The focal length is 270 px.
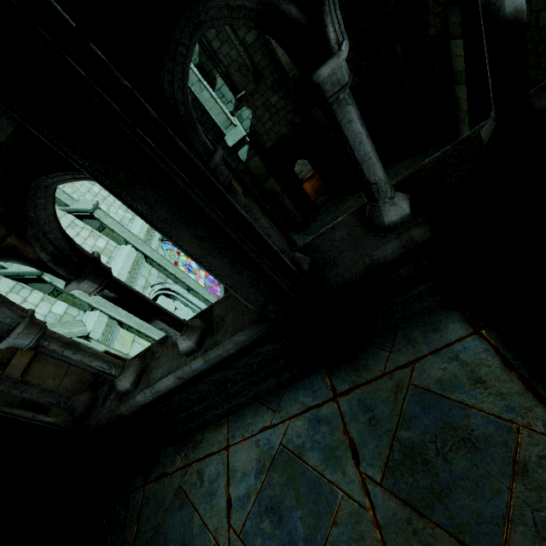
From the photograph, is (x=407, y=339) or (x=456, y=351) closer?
(x=456, y=351)

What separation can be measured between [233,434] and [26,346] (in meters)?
2.19

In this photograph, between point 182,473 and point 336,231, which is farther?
point 182,473

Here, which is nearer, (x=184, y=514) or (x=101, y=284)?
(x=101, y=284)

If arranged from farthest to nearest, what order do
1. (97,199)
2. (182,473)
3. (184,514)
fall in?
(97,199) → (182,473) → (184,514)

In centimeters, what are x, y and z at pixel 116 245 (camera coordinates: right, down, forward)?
(-578, -102, 1009)

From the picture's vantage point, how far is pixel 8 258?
186cm

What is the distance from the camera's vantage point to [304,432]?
2.61 metres

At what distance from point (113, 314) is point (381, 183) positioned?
8.12m

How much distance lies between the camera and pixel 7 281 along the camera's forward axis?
653 cm

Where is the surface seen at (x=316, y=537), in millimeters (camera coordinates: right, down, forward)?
(328, 2018, 2080)

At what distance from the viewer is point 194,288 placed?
1199 centimetres

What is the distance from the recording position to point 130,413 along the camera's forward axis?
3.01 meters

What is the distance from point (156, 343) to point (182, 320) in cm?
87

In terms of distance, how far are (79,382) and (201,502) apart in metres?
2.09

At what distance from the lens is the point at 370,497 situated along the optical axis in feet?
6.66

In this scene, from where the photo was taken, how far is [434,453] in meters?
1.97

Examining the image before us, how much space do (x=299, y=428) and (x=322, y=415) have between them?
0.28 m

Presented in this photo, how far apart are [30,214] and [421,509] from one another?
10.6 feet

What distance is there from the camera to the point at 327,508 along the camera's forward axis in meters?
2.15

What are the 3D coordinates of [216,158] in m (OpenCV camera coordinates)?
(-0.36, -0.72, 1.72)

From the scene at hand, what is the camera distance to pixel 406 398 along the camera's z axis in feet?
7.46

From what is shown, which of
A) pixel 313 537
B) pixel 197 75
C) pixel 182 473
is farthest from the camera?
pixel 197 75
